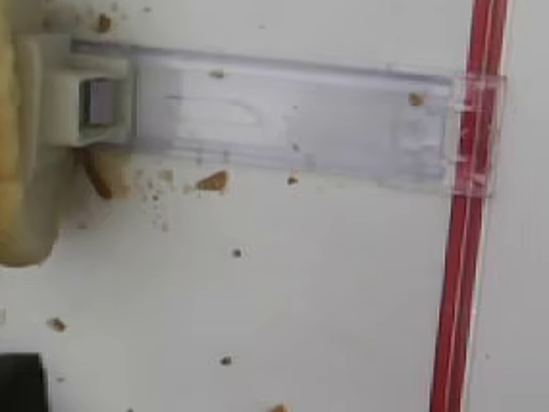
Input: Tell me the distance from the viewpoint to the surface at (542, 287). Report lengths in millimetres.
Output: Approximately 294 mm
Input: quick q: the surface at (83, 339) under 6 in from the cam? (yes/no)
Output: No
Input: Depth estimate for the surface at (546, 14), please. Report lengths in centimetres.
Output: Approximately 27.8 cm
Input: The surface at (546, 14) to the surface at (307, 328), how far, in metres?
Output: Approximately 0.126 m
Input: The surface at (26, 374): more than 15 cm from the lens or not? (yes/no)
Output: No
